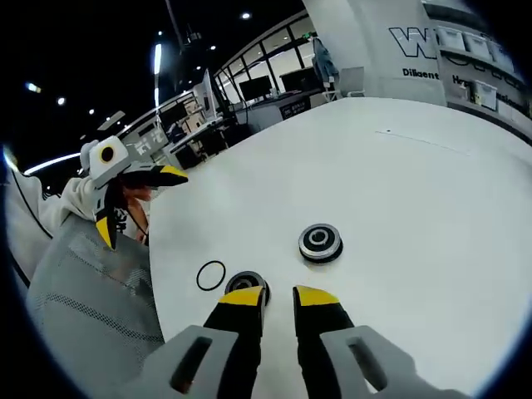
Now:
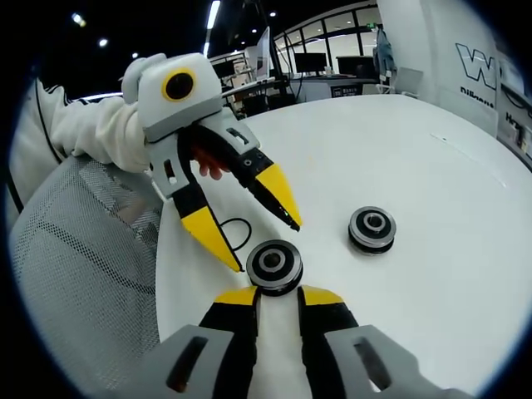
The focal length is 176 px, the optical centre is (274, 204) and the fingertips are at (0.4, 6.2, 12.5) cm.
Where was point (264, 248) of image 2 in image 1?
[235, 281]
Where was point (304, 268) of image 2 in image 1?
[270, 288]
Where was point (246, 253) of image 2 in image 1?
[223, 288]
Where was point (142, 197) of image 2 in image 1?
[126, 256]
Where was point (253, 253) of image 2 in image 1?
[227, 287]
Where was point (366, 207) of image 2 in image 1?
[310, 227]
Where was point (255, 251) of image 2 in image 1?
[229, 284]
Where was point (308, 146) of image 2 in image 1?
[259, 182]
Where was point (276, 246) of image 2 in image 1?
[243, 277]
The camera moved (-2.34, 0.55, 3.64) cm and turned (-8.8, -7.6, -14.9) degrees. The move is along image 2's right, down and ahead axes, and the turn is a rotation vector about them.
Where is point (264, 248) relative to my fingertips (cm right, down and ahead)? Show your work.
In image 1: (235, 281)
Lens distortion: too large to triangulate
Depth by eye ≈ 13.2 cm
Right of the camera = (x − centre x) × depth ÷ focal length = (264 − 274) × 13.2 ÷ 176 = -0.8 cm
Down from the camera = (y − centre y) × depth ÷ focal length = (248 − 204) × 13.2 ÷ 176 = 3.3 cm
From the fingertips = (right, down, depth) − fingertips = (-0.8, 3.3, 13.2) − (0.4, 6.2, 12.5) = (-1.2, -2.9, 0.7) cm
Is that point where the fingertips would close? no
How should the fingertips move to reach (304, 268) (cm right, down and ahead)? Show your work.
In image 1: (270, 288)
Lens distortion: too large to triangulate
Depth by eye ≈ 13.3 cm
Right of the camera ≈ 2.4 cm
Down from the camera ≈ 5.1 cm
From the fingertips = (right, down, depth) − fingertips = (2.4, 5.1, 13.3) − (0.4, 6.2, 12.5) = (2.0, -1.1, 0.8) cm
Is that point where the fingertips would close? maybe
